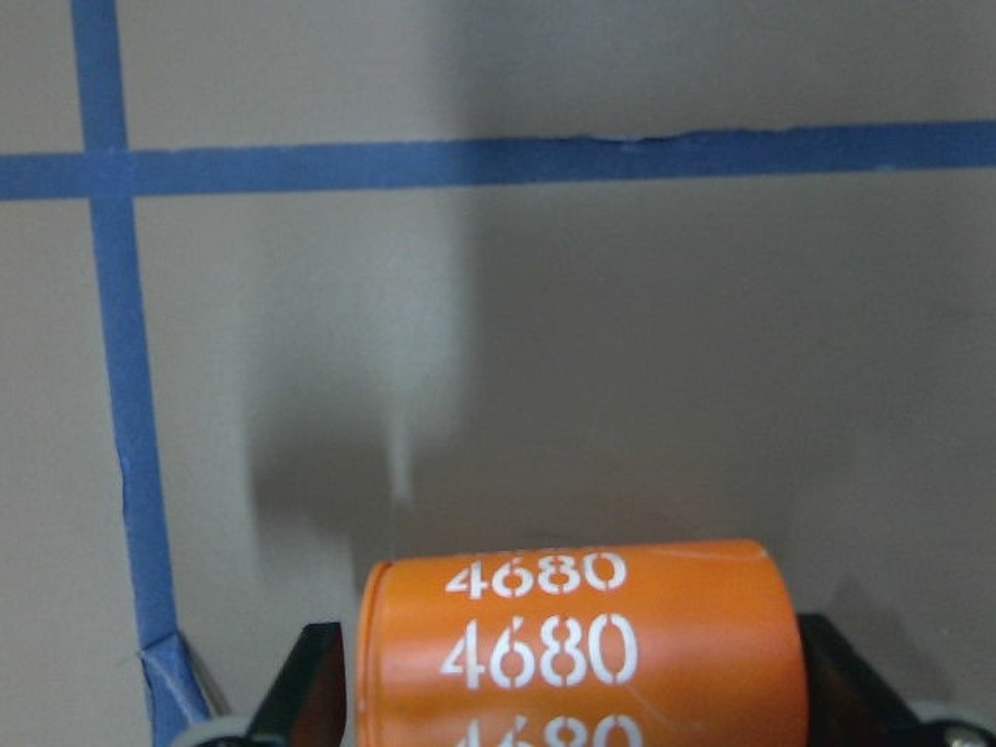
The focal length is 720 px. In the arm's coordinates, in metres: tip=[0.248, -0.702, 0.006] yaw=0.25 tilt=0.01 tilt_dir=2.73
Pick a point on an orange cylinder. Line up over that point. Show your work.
Orange cylinder: at (575, 655)
Where the gripper would land: (558, 635)
Offset right in the picture ≈ 0.001 m
Offset up in the picture ≈ 0.013 m, ignoring height (the point only appears below the landing spot because of the viewpoint)
Picture right, in the arm's axes = (cos(yaw), sin(yaw)) = (cos(0.25), sin(0.25)) = (0.969, 0.247)
Picture up, in the arm's axes = (-sin(yaw), cos(yaw)) = (-0.247, 0.969)
Move = offset right × picture right + offset up × picture up = 0.001 × (0.969, 0.247) + 0.013 × (-0.247, 0.969) = (-0.002, 0.013) m
Goal = tip + move = (0.248, -0.702) + (-0.002, 0.013) = (0.246, -0.689) m
Distance to move = √((-0.002)² + 0.013²) = 0.013 m
Lined up before moving (within 0.02 m)? 0.013 < 0.02, so yes
